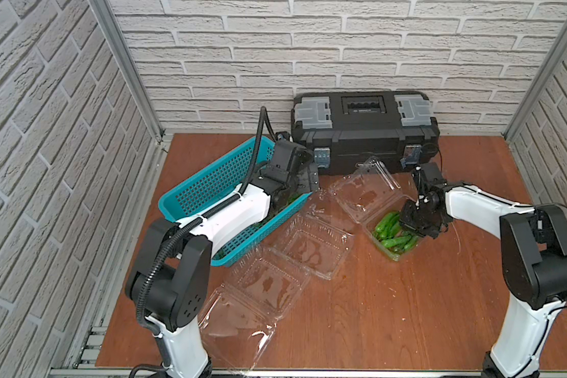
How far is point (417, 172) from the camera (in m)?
0.855
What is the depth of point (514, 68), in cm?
108.3
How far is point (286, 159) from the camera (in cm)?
71.7
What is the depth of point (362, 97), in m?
1.116
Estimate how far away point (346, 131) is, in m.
1.001
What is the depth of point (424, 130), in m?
1.003
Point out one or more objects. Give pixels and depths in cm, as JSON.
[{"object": "clear clamshell container with peppers", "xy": [245, 309], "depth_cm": 83.4}]
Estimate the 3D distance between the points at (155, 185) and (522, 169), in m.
1.161
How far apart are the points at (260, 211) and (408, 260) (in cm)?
48.0
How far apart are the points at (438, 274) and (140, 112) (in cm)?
99.7
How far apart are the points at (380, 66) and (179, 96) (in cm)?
63.3
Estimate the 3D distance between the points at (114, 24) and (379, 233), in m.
0.880
